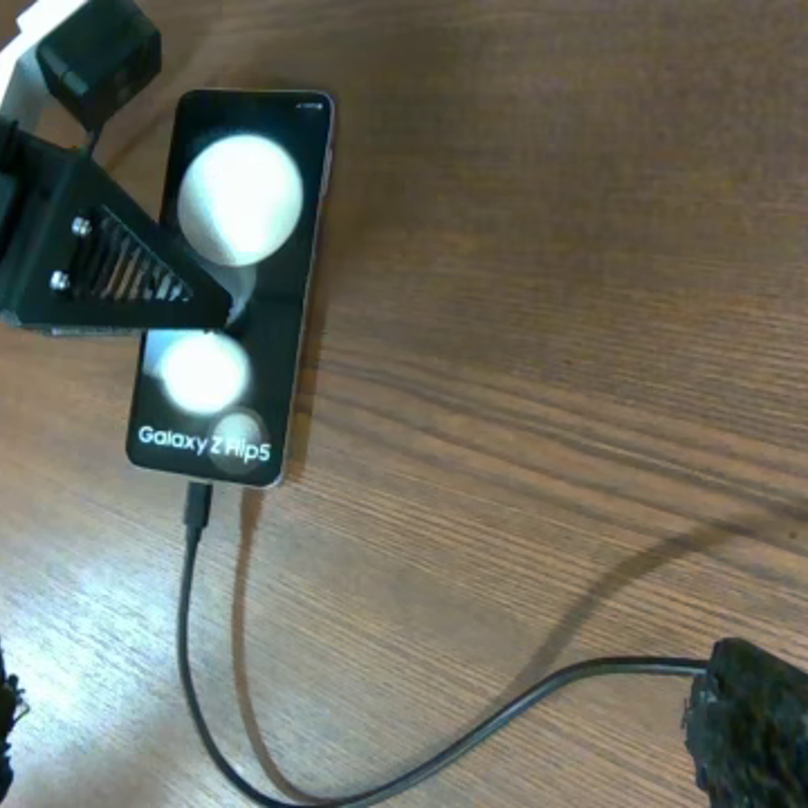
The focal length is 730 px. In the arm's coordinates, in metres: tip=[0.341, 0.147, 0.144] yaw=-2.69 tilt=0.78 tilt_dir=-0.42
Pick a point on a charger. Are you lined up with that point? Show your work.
Charger: pixel (187, 607)
Spot straight below the gripper: (633, 577)
Offset right in the picture ≈ -0.193 m
Offset up in the picture ≈ -0.024 m
Picture right, in the arm's axes = (cos(yaw), sin(yaw)) = (cos(-2.69), sin(-2.69)) = (-0.900, -0.436)
Picture up, in the arm's axes = (-sin(yaw), cos(yaw)) = (0.436, -0.900)
Move = offset right × picture right + offset up × picture up = -0.193 × (-0.900, -0.436) + (-0.024) × (0.436, -0.900) = (0.163, 0.106) m
Goal = tip + move = (0.341, 0.147) + (0.163, 0.106) = (0.504, 0.253) m
Distance to move = √(0.163² + 0.106²) = 0.194 m
Lined up (within 0.02 m)? 0.194 ≥ 0.02, so no
